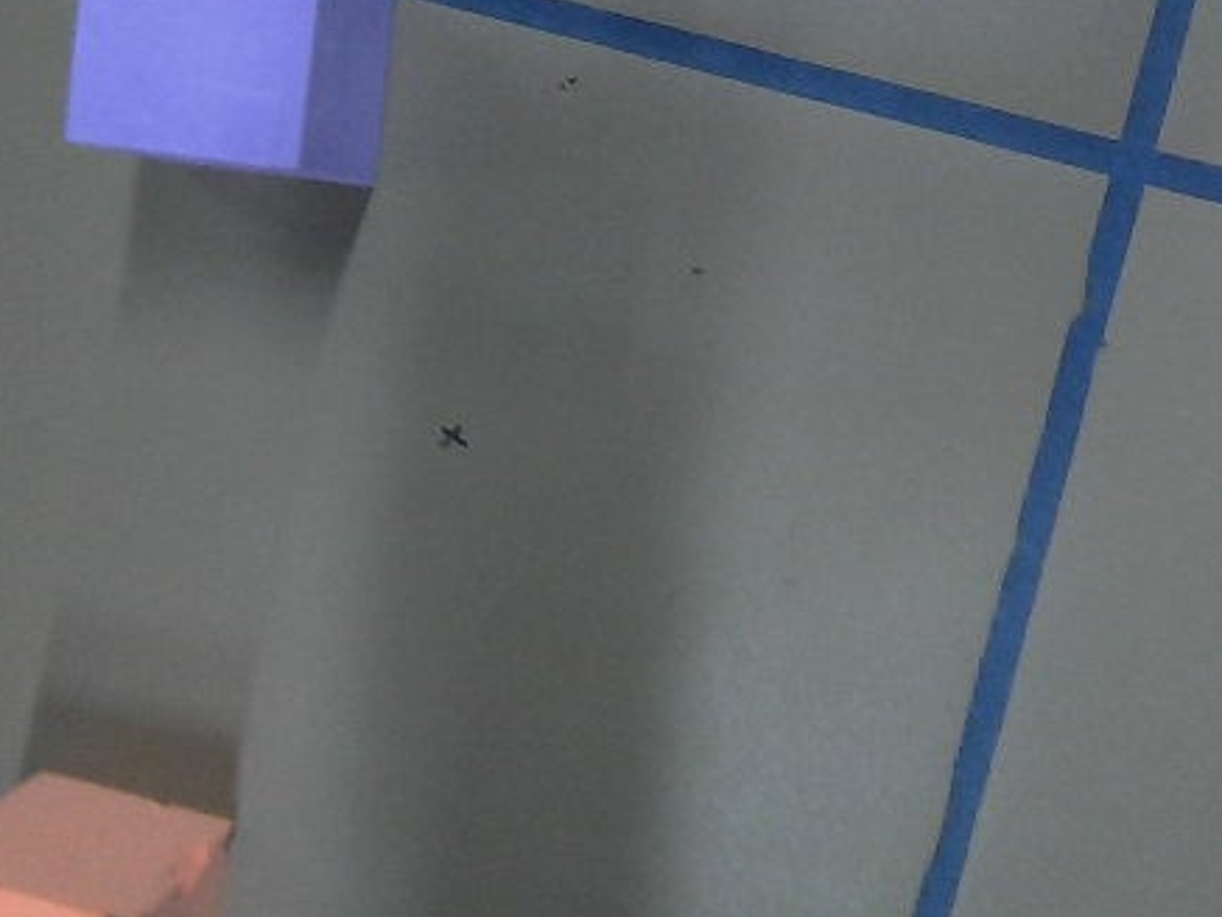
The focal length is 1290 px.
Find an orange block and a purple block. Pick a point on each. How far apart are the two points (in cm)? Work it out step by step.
Orange block: pixel (71, 862), depth: about 32.9 cm
Purple block: pixel (233, 37), depth: about 31.3 cm
Gap across the image: about 21.3 cm
Depth gap = 32.9 - 31.3 = 1.6 cm
Distance = sqrt(gap across the image^2 + depth gap^2) = sqrt(21.3^2 + 1.6^2) = 21.4 cm
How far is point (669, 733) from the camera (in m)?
0.367
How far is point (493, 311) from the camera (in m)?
0.370
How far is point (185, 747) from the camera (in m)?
0.374
